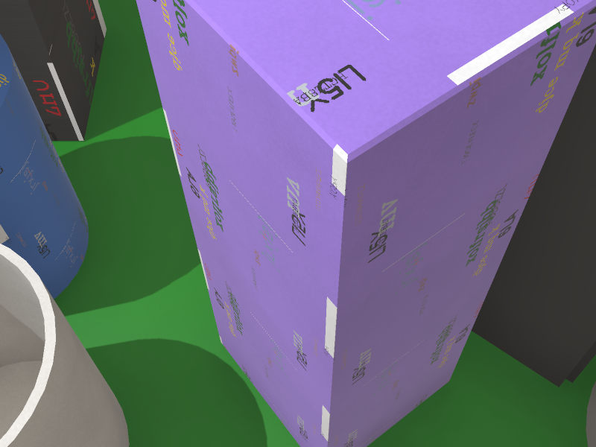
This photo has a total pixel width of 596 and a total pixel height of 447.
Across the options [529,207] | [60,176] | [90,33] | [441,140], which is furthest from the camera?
[90,33]

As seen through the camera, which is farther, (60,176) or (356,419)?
(60,176)

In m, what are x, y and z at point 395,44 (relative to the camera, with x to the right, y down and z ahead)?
(0.017, -0.032, 0.134)

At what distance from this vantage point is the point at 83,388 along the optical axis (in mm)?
240

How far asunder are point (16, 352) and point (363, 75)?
0.232m

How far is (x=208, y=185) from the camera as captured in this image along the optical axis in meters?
0.200

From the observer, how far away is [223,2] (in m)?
0.140

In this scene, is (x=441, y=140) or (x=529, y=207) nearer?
(x=441, y=140)

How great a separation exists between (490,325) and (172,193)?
16.0 cm

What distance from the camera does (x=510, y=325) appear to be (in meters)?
0.302

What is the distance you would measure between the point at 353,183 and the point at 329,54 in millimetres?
24

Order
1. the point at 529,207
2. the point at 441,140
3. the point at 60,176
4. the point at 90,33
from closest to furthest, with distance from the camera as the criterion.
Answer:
the point at 441,140, the point at 529,207, the point at 60,176, the point at 90,33

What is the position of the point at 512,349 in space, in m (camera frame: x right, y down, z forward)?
(0.089, 0.052, 0.314)

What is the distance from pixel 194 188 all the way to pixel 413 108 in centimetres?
10.2

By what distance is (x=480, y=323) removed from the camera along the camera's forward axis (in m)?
0.316

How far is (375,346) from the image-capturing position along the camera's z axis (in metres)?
0.206

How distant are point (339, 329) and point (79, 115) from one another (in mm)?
244

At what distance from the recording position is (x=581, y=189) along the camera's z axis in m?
0.222

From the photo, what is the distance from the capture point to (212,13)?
0.454ft

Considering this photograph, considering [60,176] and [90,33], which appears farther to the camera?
[90,33]

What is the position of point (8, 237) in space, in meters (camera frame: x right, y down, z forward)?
(-0.108, 0.005, 0.284)

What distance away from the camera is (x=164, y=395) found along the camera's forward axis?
0.312 meters
